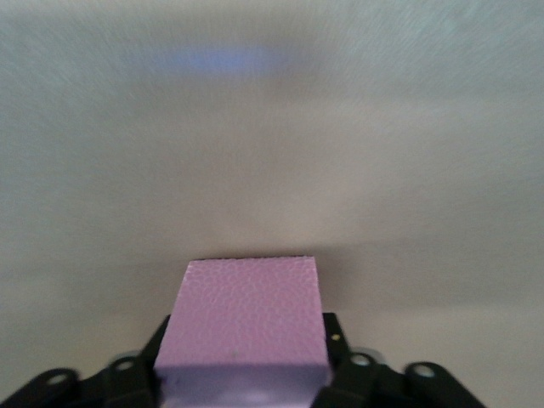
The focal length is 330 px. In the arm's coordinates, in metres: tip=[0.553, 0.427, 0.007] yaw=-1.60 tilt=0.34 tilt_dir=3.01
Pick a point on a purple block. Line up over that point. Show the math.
Purple block: pixel (242, 344)
Spot straight below the gripper: (254, 308)
Error right in the picture ~ 0.001 m
Error up in the picture ~ 0.031 m (as if seen from straight overhead; perspective puts the point's pixel below the landing spot)
Picture right, in the arm's axes = (cos(yaw), sin(yaw)) = (cos(-1.60), sin(-1.60)) = (-0.029, -1.000)
Picture up, in the arm's axes = (-sin(yaw), cos(yaw)) = (1.000, -0.029)
Move = error right * picture right + error up * picture up = 0.001 * (-0.029, -1.000) + 0.031 * (1.000, -0.029) = (0.031, -0.002) m
New position = tip + move = (0.553, 0.427) + (0.031, -0.002) = (0.584, 0.425) m
Length of the move = sqrt(0.031**2 + (-0.002)**2) = 0.031 m
Lined up to begin with (within 0.02 m)? 0.031 >= 0.02, so no
